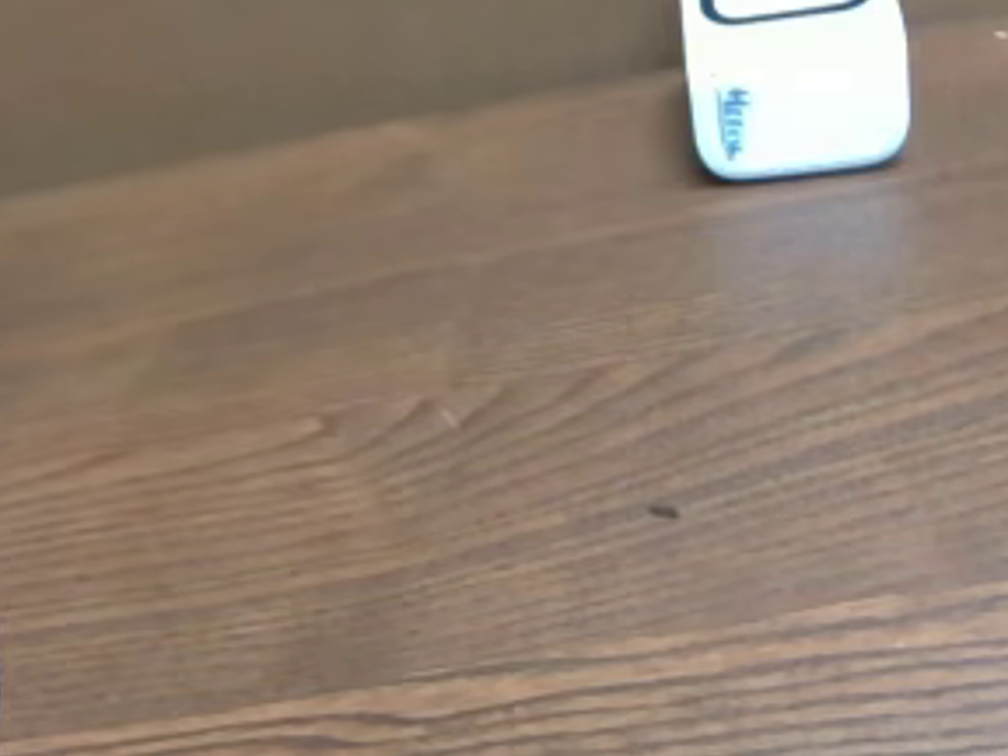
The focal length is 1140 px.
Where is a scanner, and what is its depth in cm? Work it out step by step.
Pixel: (796, 36)
Edge pixels: (684, 48), (903, 24)
Apparent span = √((903 - 684)² + (48 - 24)²) = 220 px
True span ≈ 9.0 cm
Distance from the camera = focal length · true span / apparent span = 1140 · 9.0 / 220 = 46.6 cm
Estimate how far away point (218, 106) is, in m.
0.663
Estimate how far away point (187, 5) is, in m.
0.631
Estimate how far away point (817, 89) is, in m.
0.473
